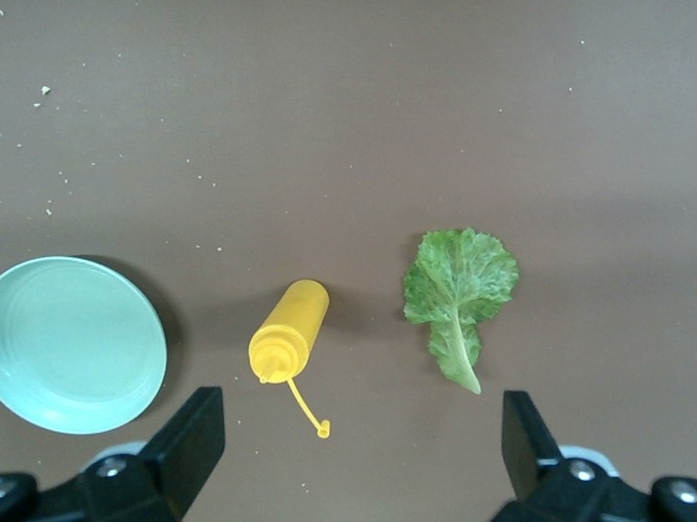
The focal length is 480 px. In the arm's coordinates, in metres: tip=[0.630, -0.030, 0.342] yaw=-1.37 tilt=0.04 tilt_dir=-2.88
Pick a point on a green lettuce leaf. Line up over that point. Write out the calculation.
Green lettuce leaf: pixel (461, 280)
Going straight down, the gripper lands at: (385, 233)
Gap right in the image ≈ 0.077 m
Gap up in the image ≈ -0.047 m
Image right, in the arm's axes = (cos(yaw), sin(yaw)) = (cos(-1.37), sin(-1.37)) = (0.199, -0.980)
Image up, in the arm's axes = (-sin(yaw), cos(yaw)) = (0.980, 0.199)
Move = gap right × image right + gap up × image up = 0.077 × (0.199, -0.980) + (-0.047) × (0.980, 0.199) = (-0.031, -0.085) m
Target = tip + move = (0.630, -0.030) + (-0.031, -0.085) = (0.599, -0.115) m
Distance to move = √((-0.031)² + (-0.085)²) = 0.090 m
Already lined up (within 0.02 m)? 0.090 ≥ 0.02, so no
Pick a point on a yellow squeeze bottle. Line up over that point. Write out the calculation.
Yellow squeeze bottle: pixel (279, 351)
Going straight down, the gripper lands at: (385, 233)
Gap right in the image ≈ -0.079 m
Gap up in the image ≈ -0.064 m
Image right, in the arm's axes = (cos(yaw), sin(yaw)) = (cos(-1.37), sin(-1.37)) = (0.199, -0.980)
Image up, in the arm's axes = (-sin(yaw), cos(yaw)) = (0.980, 0.199)
Move = gap right × image right + gap up × image up = -0.079 × (0.199, -0.980) + (-0.064) × (0.980, 0.199) = (-0.078, 0.065) m
Target = tip + move = (0.630, -0.030) + (-0.078, 0.065) = (0.552, 0.035) m
Distance to move = √((-0.078)² + 0.065²) = 0.102 m
Already lined up (within 0.02 m)? 0.102 ≥ 0.02, so no
